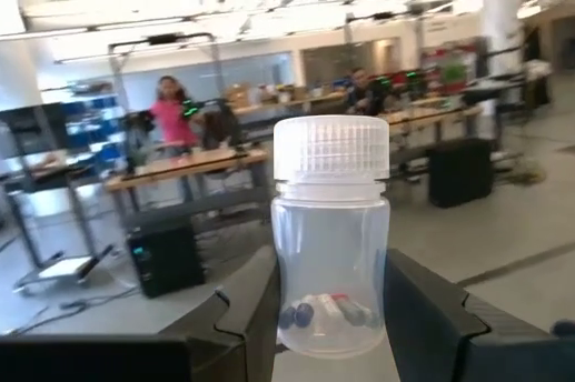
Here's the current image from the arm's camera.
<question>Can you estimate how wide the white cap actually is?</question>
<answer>The true width of the white cap is 1.6 cm.</answer>
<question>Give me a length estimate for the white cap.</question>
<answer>The estimated length of the white cap is 3.0 cm.</answer>
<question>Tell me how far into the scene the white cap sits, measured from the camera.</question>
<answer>From where the picture was taken, the white cap is about 8.9 cm away.</answer>
